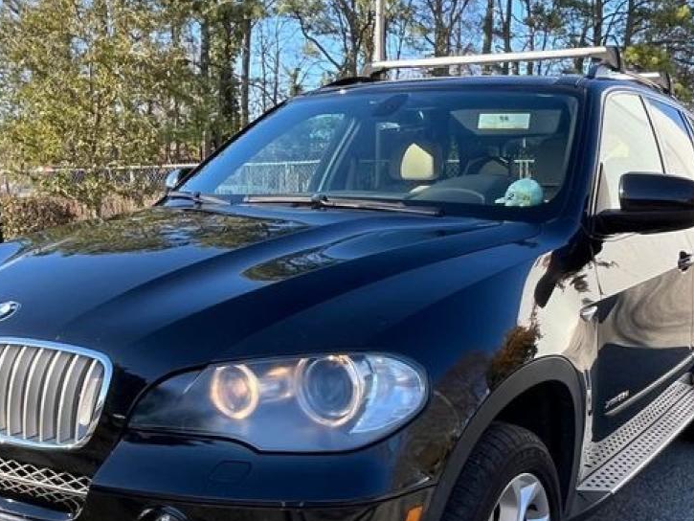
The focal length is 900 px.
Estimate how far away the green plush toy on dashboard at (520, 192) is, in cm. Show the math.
Opposite edges: (495, 199), (544, 199)
Physical size: about 16.9 cm
Apparent size = 544 - 495 = 49 px
Depth = focal length * physical size / apparent size = 900 * 16.9 / 49 = 310.4 cm
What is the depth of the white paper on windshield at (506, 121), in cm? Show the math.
Opposite edges: (477, 122), (530, 121)
Physical size: about 20.6 cm
Apparent size = sqrt((530 - 477)^2 + (122 - 121)^2) = 53 px
Depth = focal length * physical size / apparent size = 900 * 20.6 / 53 = 349.8 cm
